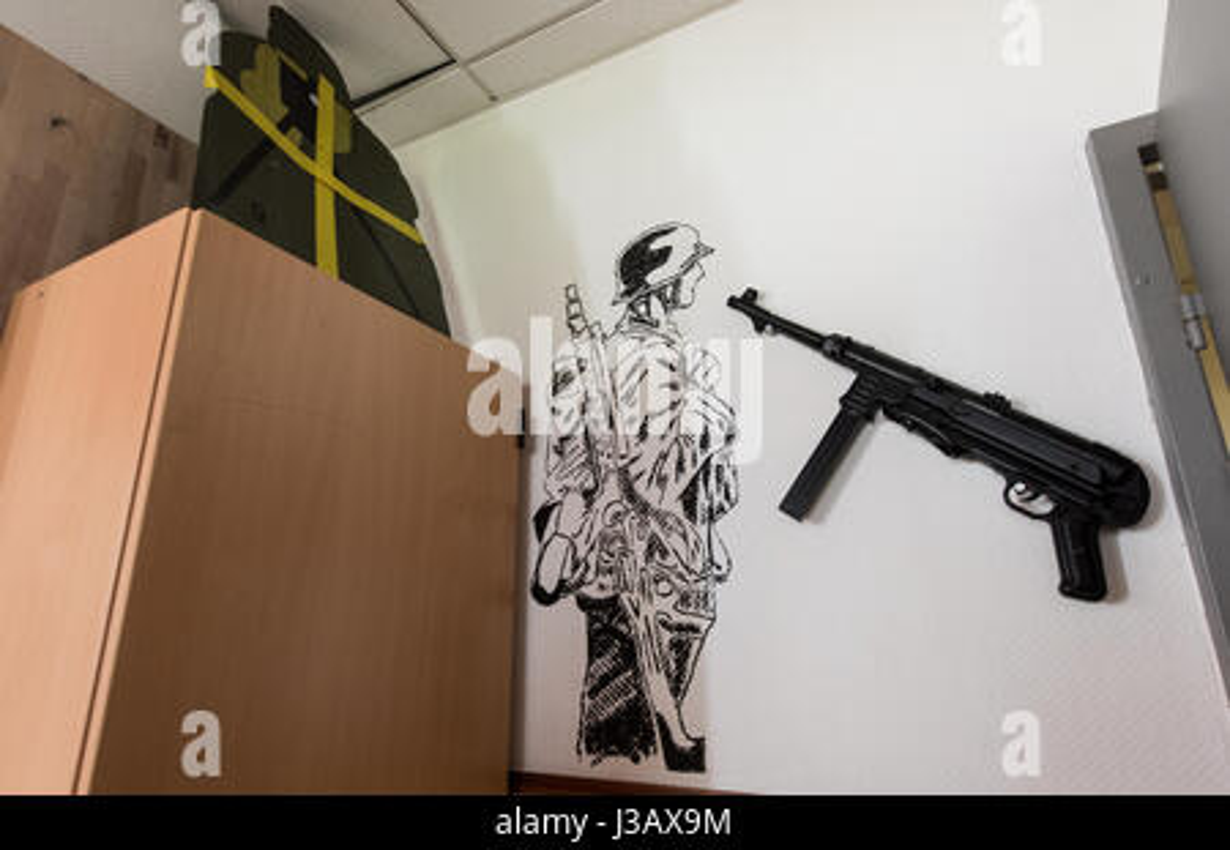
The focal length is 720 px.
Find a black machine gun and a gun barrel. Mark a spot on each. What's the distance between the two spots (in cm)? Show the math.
Black machine gun: at (988, 438), depth ≈ 94.0 cm
Gun barrel: at (777, 323), depth ≈ 111.6 cm
Difference across the image ≈ 29.5 cm
Depth difference = 111.6 − 94.0 = 17.6 cm
Total distance = √(difference across the image² + depth difference²) = √(29.5² + 17.6²) = 34.4 cm
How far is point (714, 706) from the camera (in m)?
1.036
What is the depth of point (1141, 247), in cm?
92.8
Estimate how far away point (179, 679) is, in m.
0.743
